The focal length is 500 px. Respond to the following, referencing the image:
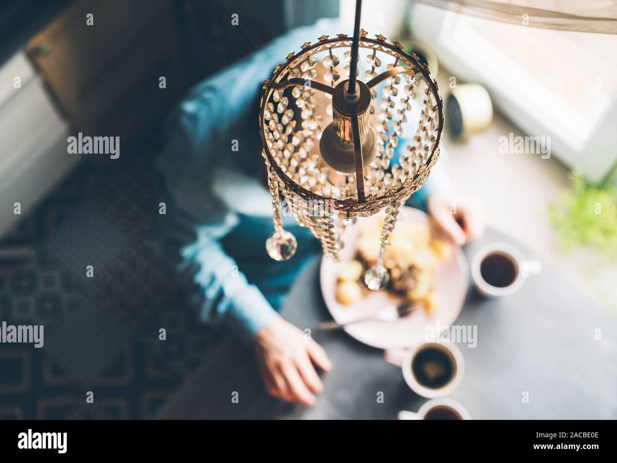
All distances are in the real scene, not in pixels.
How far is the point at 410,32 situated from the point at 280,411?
1.54 metres

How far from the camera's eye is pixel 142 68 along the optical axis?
1.99 metres

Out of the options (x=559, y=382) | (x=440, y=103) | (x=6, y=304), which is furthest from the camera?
(x=6, y=304)

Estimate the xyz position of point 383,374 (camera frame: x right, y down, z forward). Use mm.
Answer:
(182, 345, 1197)

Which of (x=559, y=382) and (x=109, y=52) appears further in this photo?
(x=109, y=52)

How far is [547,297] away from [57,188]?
6.65 feet

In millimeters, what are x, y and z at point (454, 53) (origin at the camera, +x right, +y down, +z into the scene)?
(554, -675, 1876)

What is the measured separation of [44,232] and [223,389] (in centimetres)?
142

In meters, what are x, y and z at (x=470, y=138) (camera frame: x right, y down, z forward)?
(0.63, -0.36, 1.91)

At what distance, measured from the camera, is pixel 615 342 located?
1.19 m

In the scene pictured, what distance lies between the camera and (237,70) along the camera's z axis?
1338mm

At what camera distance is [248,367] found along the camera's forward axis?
3.99ft

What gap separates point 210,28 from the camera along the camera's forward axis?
1.95 m

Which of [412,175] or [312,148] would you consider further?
[312,148]

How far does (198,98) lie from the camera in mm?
1300

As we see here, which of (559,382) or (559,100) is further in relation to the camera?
(559,100)

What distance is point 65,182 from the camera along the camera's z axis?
224 centimetres

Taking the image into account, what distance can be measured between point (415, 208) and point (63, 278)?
59.9 inches

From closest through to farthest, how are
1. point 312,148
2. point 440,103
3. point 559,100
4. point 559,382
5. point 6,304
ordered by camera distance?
1. point 440,103
2. point 312,148
3. point 559,382
4. point 559,100
5. point 6,304

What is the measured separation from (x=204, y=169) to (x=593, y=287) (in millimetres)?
1337

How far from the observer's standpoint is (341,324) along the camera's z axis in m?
1.22

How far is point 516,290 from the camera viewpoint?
122cm

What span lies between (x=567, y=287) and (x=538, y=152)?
2.59 ft
